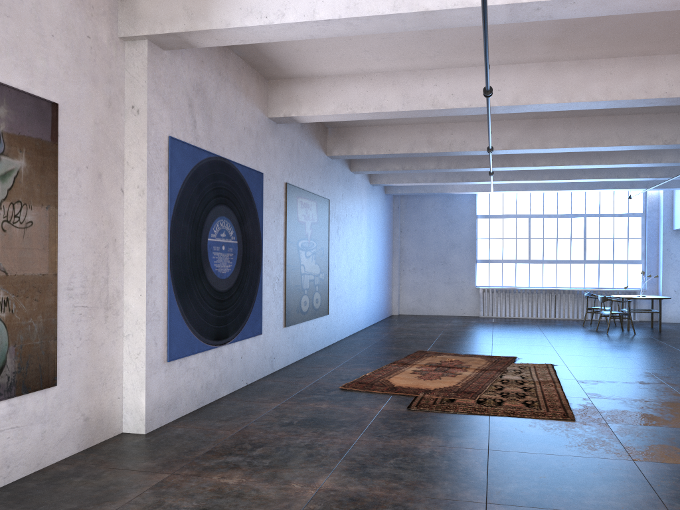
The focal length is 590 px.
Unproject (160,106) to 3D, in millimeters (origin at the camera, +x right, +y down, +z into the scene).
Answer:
(-1868, -1471, 5364)

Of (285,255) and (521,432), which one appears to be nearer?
(521,432)

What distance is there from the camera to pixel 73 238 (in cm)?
459

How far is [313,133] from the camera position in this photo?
389 inches

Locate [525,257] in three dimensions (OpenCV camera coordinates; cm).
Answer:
(468, -29, 1715)

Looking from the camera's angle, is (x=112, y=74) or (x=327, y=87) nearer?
(x=112, y=74)

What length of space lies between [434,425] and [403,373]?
2.45 m

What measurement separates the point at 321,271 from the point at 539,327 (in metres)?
6.52

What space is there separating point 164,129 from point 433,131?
5.79 meters

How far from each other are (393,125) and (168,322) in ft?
20.3

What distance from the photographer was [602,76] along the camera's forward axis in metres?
6.97

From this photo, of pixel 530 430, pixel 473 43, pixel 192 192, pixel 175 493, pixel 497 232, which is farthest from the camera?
pixel 497 232

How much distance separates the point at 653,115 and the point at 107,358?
8.78m

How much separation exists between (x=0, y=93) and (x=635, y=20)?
5654 mm

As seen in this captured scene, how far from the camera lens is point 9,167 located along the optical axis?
3.98 metres

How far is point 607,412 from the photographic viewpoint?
606 centimetres

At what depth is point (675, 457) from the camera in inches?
183

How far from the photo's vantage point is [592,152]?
1139cm

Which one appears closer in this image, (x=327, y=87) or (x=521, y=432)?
(x=521, y=432)

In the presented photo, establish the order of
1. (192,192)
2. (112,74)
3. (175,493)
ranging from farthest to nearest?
(192,192)
(112,74)
(175,493)

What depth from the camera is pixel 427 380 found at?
7544 mm

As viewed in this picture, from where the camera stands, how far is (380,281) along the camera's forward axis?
15.7m

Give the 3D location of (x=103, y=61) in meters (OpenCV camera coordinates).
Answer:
(-2.19, -1.73, 4.93)
